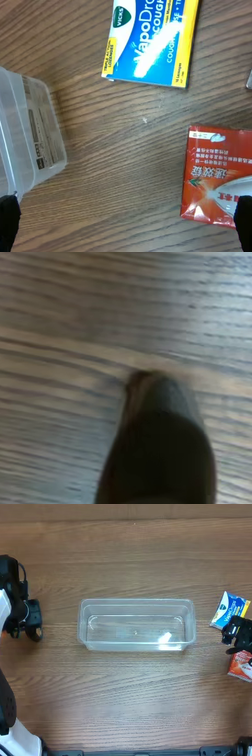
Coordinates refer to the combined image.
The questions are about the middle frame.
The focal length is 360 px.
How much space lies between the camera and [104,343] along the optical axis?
15.3 cm

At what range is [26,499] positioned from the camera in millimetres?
176

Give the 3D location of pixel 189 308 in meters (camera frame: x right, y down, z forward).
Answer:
(0.026, -0.028, 0.146)

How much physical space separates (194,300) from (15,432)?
0.325 ft

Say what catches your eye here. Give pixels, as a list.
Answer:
- brown bottle [157, 447]

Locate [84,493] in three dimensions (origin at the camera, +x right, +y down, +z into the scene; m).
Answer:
(-0.020, 0.057, 0.172)

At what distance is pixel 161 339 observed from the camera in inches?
5.90

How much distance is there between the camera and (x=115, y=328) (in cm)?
15.1

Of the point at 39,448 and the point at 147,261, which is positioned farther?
the point at 39,448

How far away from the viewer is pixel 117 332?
5.95 inches

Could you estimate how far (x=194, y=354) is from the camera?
0.150 meters

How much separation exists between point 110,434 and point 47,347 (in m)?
0.047

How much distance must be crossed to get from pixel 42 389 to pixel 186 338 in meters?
0.067

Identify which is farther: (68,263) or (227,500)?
(227,500)

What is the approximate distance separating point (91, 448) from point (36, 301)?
6.9 cm

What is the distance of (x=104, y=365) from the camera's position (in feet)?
0.509

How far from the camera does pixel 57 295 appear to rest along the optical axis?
0.491ft
